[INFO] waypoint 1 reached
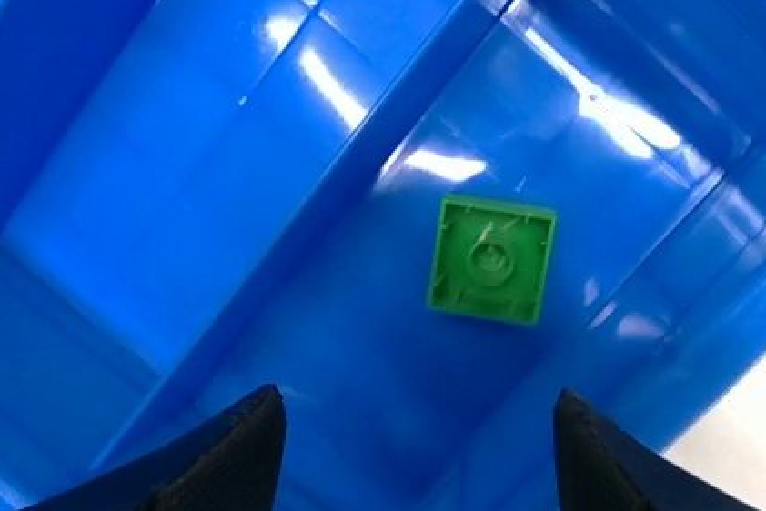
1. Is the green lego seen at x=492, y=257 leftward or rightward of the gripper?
Right, no doubt.
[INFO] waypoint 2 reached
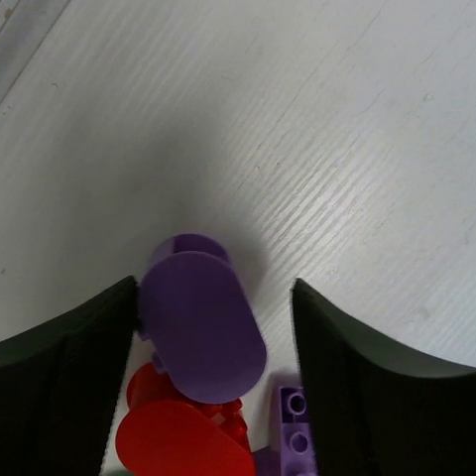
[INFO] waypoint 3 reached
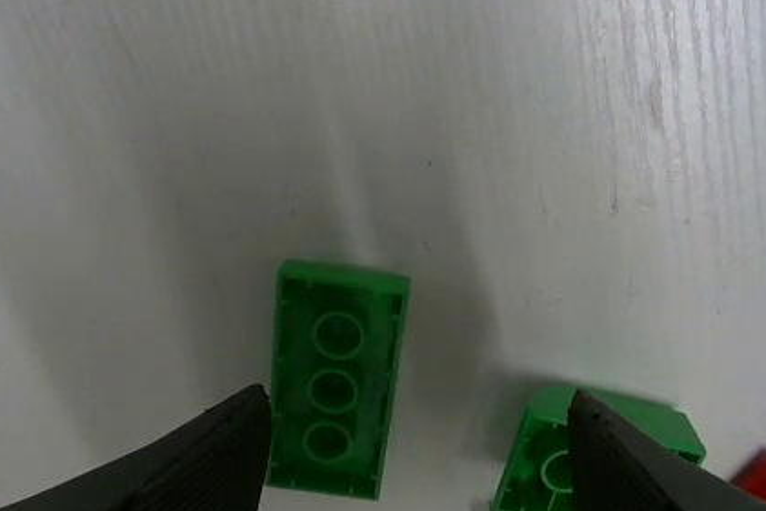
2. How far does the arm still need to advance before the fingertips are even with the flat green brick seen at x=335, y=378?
Looks like 25 mm.
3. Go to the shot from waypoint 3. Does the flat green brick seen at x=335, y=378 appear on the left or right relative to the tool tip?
Left for the flat green brick seen at x=335, y=378.
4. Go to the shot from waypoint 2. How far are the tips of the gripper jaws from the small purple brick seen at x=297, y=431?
78 mm in a straight line.
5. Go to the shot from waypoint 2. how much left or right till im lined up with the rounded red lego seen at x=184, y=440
Probably 11 mm to the left.
